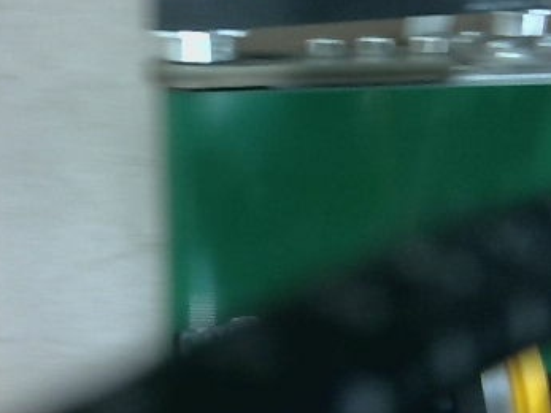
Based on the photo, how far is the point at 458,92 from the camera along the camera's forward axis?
0.194 meters

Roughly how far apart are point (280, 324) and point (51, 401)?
7.33 inches

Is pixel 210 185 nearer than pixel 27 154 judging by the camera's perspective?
Yes

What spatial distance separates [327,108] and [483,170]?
4.8 cm

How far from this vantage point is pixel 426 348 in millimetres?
144

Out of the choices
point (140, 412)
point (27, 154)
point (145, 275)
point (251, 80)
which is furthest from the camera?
point (145, 275)

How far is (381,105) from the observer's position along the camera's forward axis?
193 mm

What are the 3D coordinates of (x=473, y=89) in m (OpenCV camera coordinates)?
(0.053, -0.031, 0.194)

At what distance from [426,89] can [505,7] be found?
0.143ft

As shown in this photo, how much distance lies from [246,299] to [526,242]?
0.279 ft

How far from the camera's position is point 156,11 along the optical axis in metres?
0.183

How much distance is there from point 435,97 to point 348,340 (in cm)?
8.0

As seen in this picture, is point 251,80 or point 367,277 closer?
point 367,277

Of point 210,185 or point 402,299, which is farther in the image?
point 210,185

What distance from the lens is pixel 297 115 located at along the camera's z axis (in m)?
0.192

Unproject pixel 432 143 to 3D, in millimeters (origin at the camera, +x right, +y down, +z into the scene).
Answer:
(43, -17, 199)

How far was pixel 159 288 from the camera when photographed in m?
0.287

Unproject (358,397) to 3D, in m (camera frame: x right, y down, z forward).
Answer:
(0.015, 0.035, 0.140)

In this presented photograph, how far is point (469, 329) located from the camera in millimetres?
146

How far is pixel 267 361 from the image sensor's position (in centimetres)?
14.2

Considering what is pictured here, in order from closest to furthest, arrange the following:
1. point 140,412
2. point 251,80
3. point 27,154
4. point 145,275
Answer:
1. point 140,412
2. point 251,80
3. point 27,154
4. point 145,275

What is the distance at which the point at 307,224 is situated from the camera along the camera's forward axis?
20.5 cm

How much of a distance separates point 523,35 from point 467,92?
0.136ft
